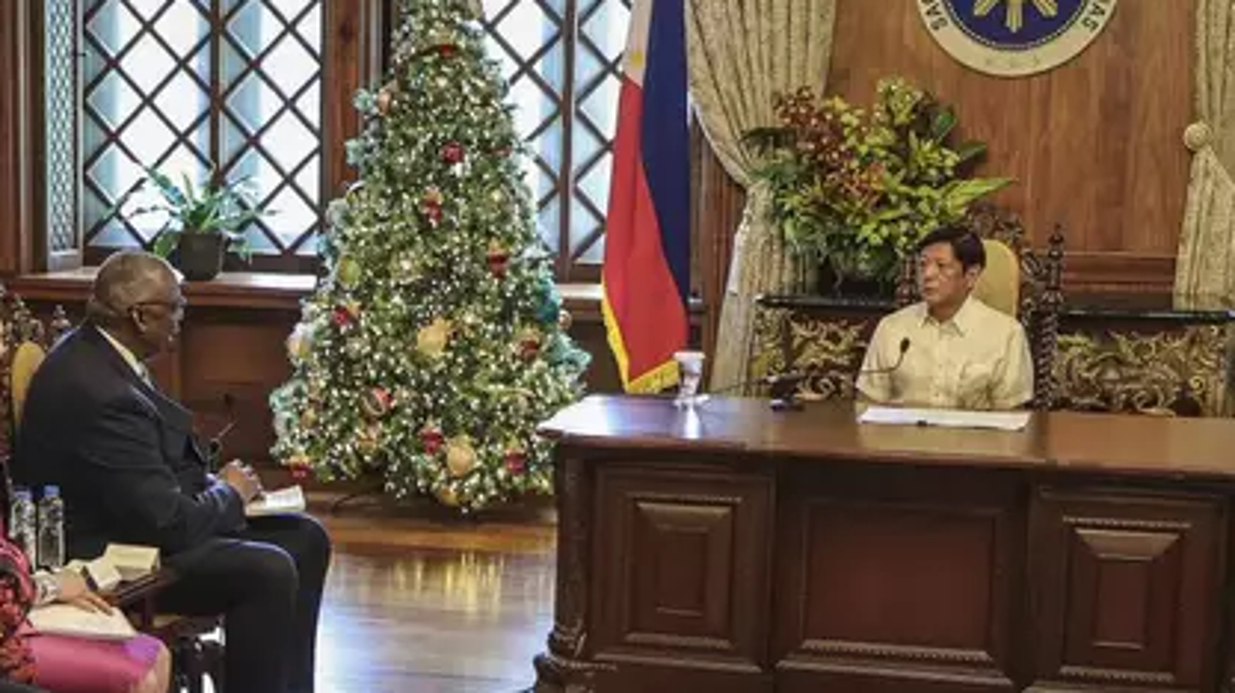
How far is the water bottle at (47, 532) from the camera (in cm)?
539.5
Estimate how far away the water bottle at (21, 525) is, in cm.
534.0
